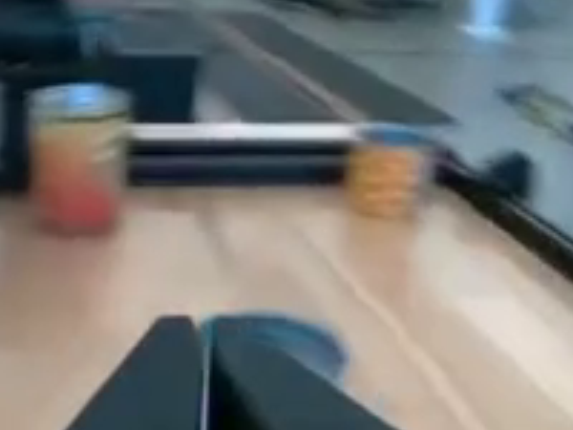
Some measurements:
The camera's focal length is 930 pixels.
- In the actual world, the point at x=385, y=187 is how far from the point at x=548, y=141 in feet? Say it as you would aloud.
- Twelve feet
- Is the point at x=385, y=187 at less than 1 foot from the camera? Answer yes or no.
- No
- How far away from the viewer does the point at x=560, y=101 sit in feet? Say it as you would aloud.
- Fifteen feet
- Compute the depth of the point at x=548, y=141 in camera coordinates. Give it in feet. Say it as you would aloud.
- Fourteen feet
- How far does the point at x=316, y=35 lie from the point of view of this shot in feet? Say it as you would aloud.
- Seventeen feet
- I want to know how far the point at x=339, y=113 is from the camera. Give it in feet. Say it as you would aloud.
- Thirteen feet
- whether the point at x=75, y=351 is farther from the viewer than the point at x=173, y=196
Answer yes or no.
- No
